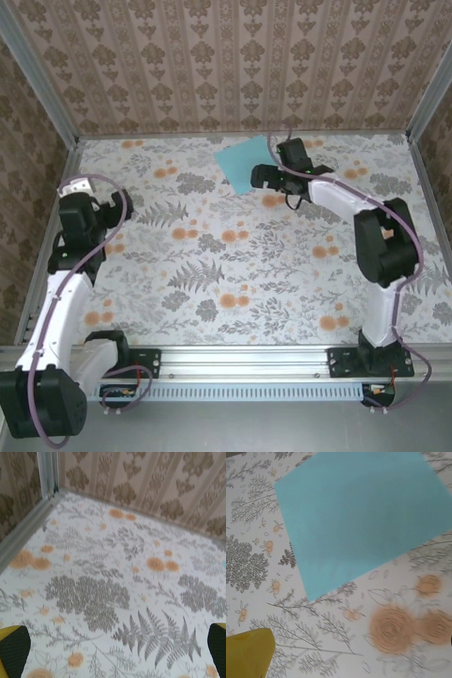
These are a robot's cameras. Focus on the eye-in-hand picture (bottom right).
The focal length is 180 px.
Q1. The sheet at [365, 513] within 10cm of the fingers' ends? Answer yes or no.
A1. No

